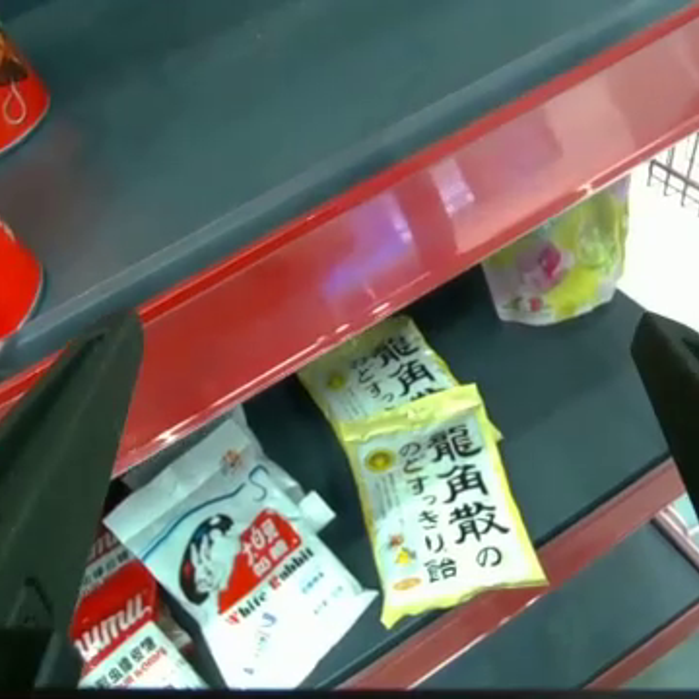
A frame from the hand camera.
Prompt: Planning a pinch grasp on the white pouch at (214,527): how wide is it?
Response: 4.8 inches

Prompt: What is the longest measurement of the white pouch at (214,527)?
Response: 8.2 inches

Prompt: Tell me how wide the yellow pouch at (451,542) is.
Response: 4.8 inches

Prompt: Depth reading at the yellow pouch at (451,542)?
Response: 20.5 inches

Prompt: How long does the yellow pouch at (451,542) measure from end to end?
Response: 7.2 inches

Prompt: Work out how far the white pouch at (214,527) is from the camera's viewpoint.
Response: 21.8 inches

